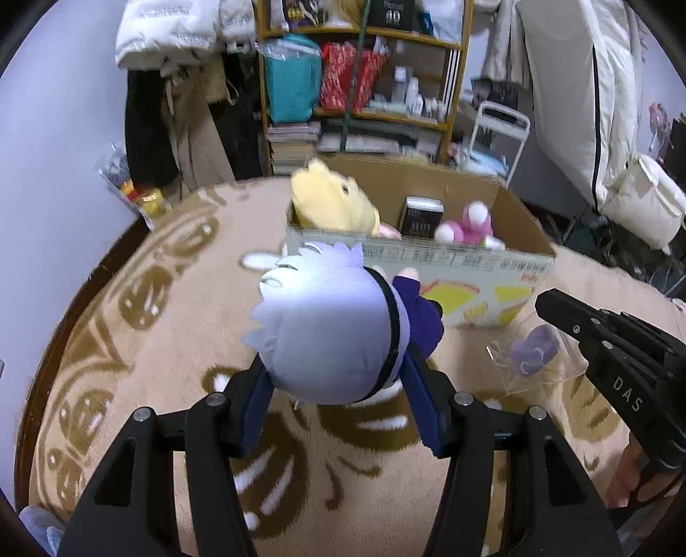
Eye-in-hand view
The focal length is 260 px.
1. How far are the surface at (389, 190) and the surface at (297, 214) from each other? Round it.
~16 centimetres
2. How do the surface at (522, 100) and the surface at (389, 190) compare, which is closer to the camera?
The surface at (389, 190) is closer.
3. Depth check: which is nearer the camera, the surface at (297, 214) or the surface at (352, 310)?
The surface at (352, 310) is closer to the camera.
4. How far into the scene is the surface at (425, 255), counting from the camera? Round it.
It's about 18 centimetres away.
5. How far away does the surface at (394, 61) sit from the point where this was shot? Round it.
I'd say 81 centimetres.
